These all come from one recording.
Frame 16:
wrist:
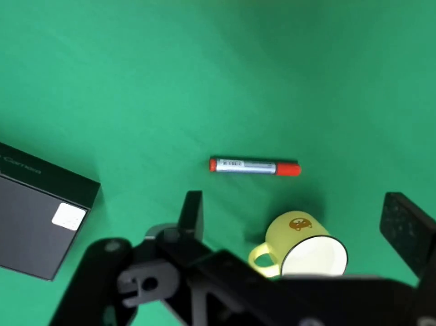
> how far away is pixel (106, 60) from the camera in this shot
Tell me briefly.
Maybe 38.4 centimeters.
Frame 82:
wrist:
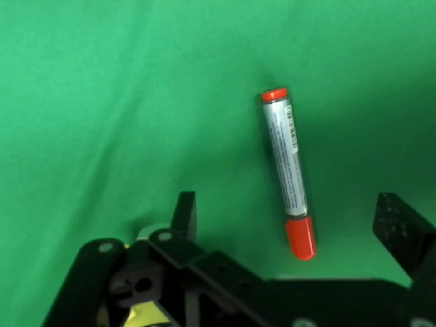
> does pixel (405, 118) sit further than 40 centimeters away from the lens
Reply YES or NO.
NO
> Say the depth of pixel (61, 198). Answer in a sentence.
I'd say 23.8 centimeters.
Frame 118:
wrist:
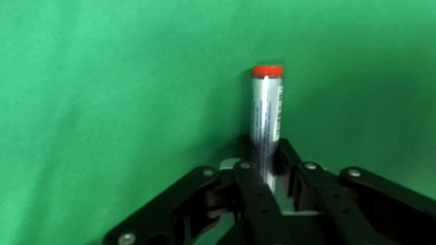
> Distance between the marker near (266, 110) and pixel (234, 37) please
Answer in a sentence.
It's about 4.9 centimeters.
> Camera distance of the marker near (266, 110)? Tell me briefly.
Looks like 15.0 centimeters.
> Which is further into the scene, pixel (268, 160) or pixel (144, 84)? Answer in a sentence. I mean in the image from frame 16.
Pixel (268, 160) is further away.
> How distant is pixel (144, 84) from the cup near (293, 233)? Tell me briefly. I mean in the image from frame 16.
~26.4 centimeters
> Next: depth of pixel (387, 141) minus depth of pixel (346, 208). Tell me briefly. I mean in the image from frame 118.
Just about 10.1 centimeters.
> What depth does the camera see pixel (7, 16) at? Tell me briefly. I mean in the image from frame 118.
Maybe 13.7 centimeters.
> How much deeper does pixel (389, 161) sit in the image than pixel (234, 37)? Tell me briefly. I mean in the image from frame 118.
Approximately 3.7 centimeters.
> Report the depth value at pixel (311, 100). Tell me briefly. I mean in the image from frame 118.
Approximately 17.4 centimeters.
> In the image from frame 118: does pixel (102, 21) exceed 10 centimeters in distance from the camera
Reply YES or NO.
YES
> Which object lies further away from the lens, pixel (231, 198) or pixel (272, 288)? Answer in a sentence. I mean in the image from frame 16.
I think pixel (231, 198).
